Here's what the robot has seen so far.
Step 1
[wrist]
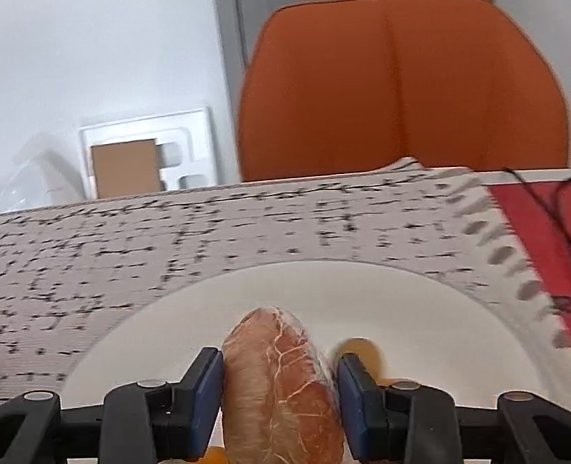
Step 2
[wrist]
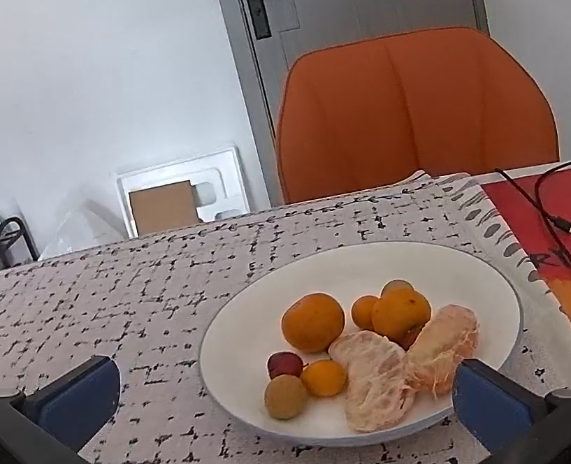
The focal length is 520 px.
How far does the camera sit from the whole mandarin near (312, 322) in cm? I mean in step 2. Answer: Maybe 34.4 centimeters.
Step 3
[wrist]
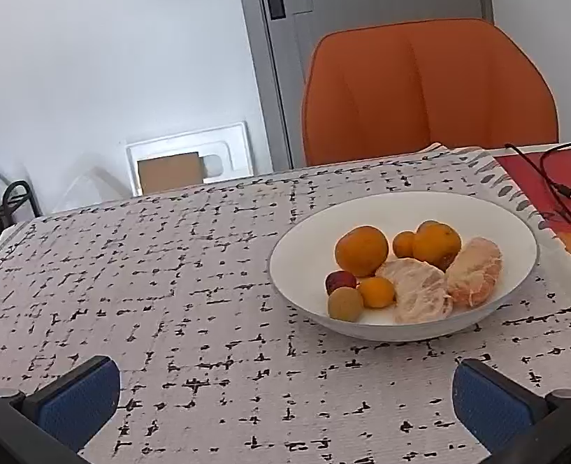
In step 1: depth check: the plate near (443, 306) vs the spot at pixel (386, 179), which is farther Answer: the spot at pixel (386, 179)
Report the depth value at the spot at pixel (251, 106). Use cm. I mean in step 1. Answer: That's 66.3 centimeters.
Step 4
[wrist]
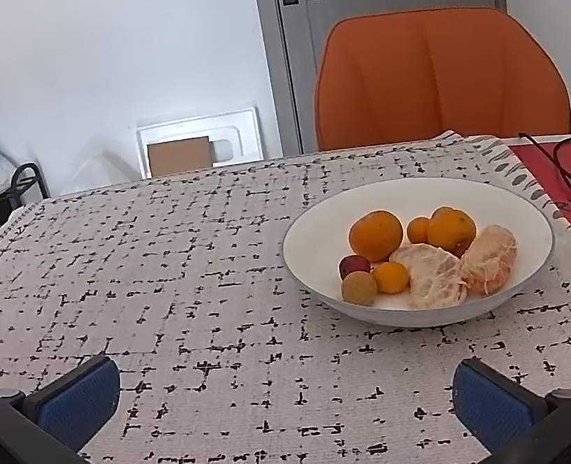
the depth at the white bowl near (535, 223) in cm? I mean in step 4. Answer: Approximately 37.3 centimeters.
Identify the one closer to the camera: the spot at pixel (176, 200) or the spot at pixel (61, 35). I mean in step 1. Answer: Looks like the spot at pixel (176, 200).
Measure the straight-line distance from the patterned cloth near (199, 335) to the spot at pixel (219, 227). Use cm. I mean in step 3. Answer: ~19.0 centimeters
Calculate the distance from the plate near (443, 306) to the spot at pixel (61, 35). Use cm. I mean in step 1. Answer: approx 170.3 centimeters
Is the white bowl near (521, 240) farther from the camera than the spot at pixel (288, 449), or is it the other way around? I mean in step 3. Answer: The white bowl near (521, 240) sits farther back.
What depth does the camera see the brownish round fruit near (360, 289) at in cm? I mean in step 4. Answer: 35.7 centimeters from the camera.
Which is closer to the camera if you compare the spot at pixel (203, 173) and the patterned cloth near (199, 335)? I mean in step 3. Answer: Should be the patterned cloth near (199, 335).
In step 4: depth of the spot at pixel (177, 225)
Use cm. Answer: Roughly 55.1 centimeters.
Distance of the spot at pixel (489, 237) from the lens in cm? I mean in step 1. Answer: 34.3 centimeters, roughly.
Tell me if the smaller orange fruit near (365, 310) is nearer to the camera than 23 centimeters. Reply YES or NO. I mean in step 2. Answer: NO
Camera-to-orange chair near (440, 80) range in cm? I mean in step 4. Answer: It's 91.5 centimeters away.
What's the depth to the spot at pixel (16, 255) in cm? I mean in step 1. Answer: The camera is 41.8 centimeters from the spot at pixel (16, 255).
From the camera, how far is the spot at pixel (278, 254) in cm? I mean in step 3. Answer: About 41.7 centimeters from the camera.
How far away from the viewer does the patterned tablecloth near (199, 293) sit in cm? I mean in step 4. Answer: Roughly 43.1 centimeters from the viewpoint.
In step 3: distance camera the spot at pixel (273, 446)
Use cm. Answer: That's 28.2 centimeters.
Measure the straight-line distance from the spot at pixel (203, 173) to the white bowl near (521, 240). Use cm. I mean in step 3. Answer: Around 163.9 centimeters.
